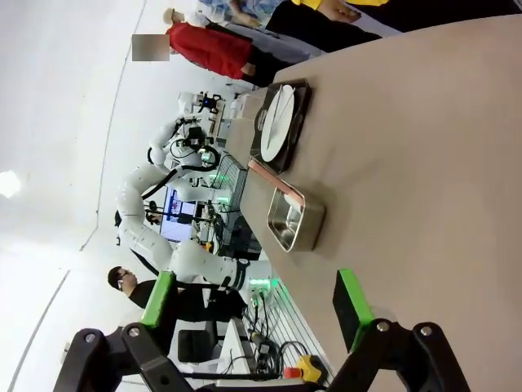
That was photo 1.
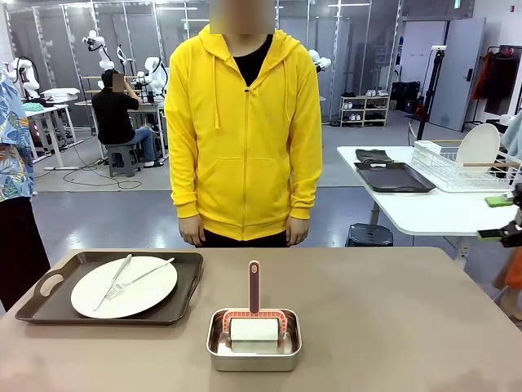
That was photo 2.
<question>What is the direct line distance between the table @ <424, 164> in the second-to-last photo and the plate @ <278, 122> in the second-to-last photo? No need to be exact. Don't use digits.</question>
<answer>Sixty-four centimetres</answer>
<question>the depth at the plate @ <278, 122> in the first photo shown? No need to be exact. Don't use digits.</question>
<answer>Ninety-five centimetres</answer>
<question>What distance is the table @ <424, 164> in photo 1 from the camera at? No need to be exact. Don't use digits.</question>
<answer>Thirty-seven centimetres</answer>
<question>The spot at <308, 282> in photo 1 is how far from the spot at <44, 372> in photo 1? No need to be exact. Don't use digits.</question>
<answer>Two hundred sixty-one centimetres</answer>
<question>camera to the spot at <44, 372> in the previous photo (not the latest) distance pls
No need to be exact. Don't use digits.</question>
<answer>One hundred seventy-three centimetres</answer>
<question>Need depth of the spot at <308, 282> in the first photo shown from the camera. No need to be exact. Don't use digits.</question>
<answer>Sixty-one centimetres</answer>
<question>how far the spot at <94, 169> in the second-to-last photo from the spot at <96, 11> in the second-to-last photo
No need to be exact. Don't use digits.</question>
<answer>Two hundred twelve centimetres</answer>
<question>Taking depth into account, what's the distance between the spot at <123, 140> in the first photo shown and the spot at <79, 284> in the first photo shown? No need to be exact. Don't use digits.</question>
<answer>One hundred ninety-three centimetres</answer>
